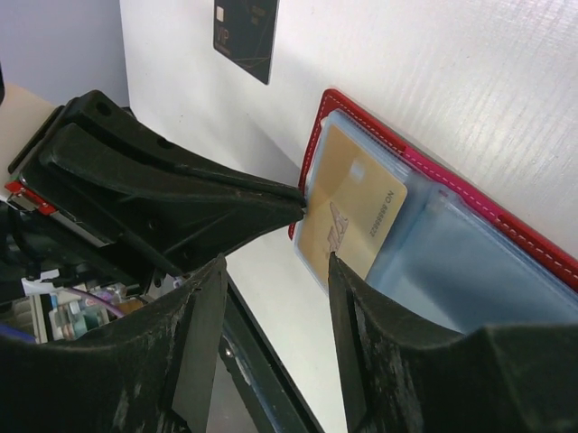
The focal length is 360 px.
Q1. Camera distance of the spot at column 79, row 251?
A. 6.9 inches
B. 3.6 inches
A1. A

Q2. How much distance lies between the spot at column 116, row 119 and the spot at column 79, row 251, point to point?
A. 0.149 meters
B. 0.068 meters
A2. B

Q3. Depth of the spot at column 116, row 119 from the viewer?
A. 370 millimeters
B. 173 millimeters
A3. B

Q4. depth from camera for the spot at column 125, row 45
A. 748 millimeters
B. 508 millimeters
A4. B

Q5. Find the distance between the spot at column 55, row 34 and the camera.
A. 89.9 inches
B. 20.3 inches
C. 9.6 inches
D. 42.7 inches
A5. B

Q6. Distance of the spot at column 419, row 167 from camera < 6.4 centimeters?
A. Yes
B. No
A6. B

